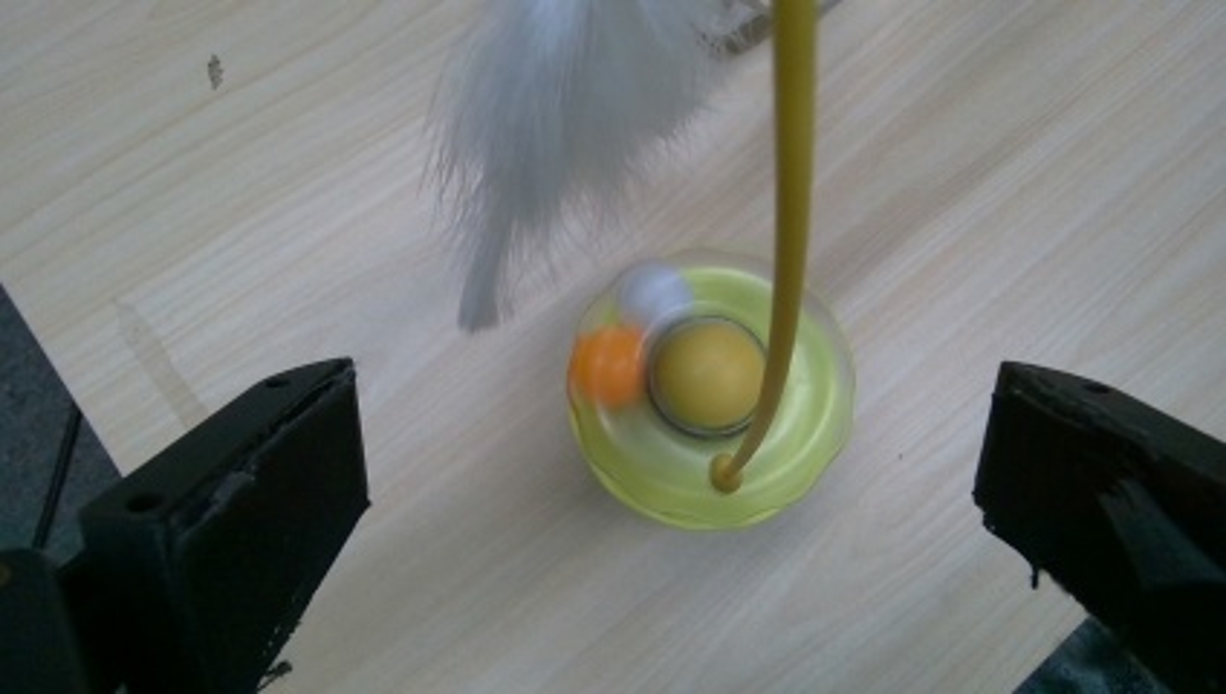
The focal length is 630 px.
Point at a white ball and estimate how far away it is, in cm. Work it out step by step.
Position in the image: (652, 287)
Edge pixels: (619, 310), (684, 277)
Size in the image = sqrt((684 - 619)^2 + (310 - 277)^2) = 73 px
Actual size ≈ 2.2 cm
Depth = focal length * actual size / size in the image = 630 * 2.2 / 73 = 19.0 cm
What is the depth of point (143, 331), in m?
0.239
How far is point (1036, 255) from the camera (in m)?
0.257
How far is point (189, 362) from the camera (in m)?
0.237
